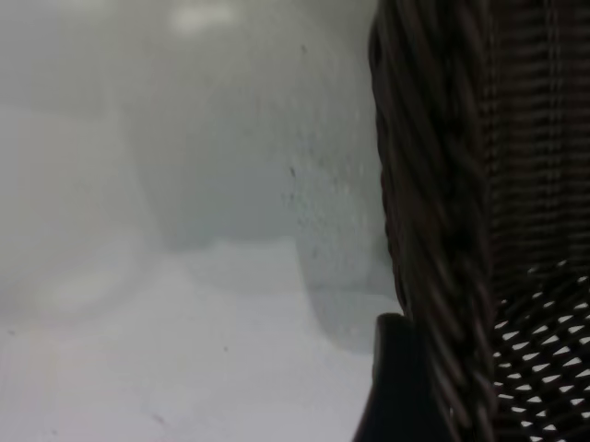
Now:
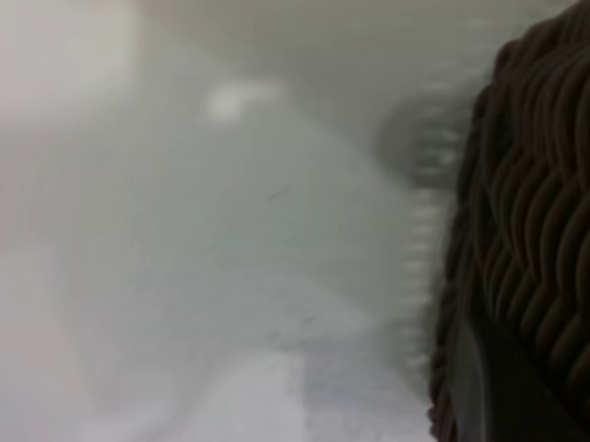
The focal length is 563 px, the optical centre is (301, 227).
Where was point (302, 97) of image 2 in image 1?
out of view
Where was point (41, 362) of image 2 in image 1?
[101, 180]
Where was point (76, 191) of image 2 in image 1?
[141, 30]
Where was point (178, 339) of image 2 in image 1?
[213, 175]
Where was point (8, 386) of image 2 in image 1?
[72, 198]
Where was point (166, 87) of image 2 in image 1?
out of view
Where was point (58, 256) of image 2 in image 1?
[122, 87]
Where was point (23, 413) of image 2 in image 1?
[82, 224]
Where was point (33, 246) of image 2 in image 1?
[102, 76]
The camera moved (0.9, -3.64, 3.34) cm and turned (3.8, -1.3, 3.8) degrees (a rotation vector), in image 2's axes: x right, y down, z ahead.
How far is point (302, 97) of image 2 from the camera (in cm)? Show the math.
Same point in image 1: out of view, so can't triangulate
Depth ≈ 15.5 cm
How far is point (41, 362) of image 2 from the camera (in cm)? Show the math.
Same point in image 1: (101, 180)
Lens distortion: small
With the camera's turn undone = (101, 180) rotated by (-3.8, 1.3, -3.8) degrees = (114, 230)
Disparity in y = 230 - 362 = -132 px
Pixels from centre = 230 - 227 = 3 px
Depth = (focal length × move down - pixels from centre × move ahead) / disparity = (563 × (-3.64) - 3 × 3.34) / (-132) = (-2049.32 - 10.02) / (-132) = -2059.34 / (-132) = 15.6 cm
